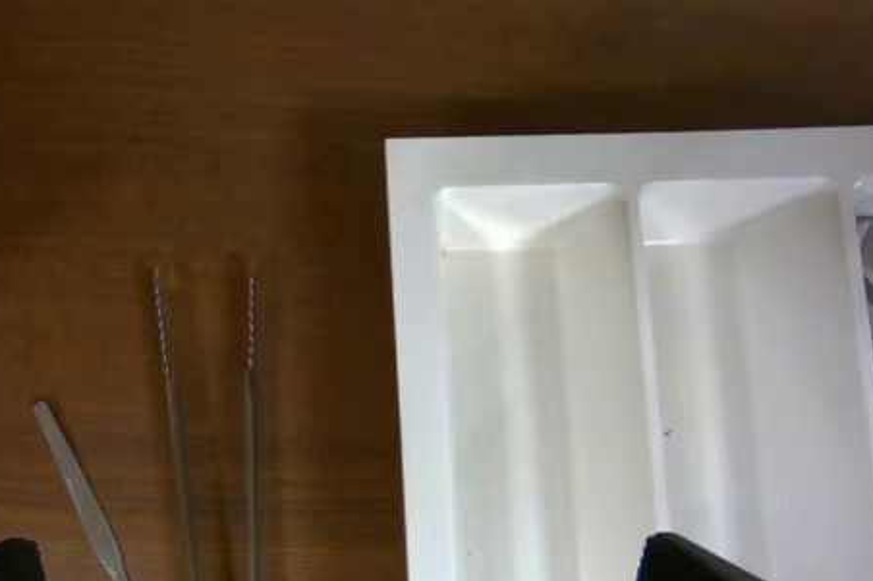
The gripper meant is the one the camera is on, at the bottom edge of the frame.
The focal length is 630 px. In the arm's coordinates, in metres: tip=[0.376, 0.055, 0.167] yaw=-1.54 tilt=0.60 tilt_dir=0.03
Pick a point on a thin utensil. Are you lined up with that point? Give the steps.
Thin utensil: at (161, 300)
Spot straight below the gripper: (342, 485)
Offset right in the picture ≈ -0.081 m
Offset up in the picture ≈ 0.080 m
Picture right, in the arm's axes = (cos(yaw), sin(yaw)) = (cos(-1.54), sin(-1.54)) = (0.031, -1.000)
Picture up, in the arm's axes = (-sin(yaw), cos(yaw)) = (1.000, 0.031)
Move = offset right × picture right + offset up × picture up = -0.081 × (0.031, -1.000) + 0.080 × (1.000, 0.031) = (0.077, 0.083) m
New position = tip + move = (0.376, 0.055) + (0.077, 0.083) = (0.453, 0.138) m
Distance to move = √(0.077² + 0.083²) = 0.113 m
Lined up (within 0.02 m)? 0.113 ≥ 0.02, so no
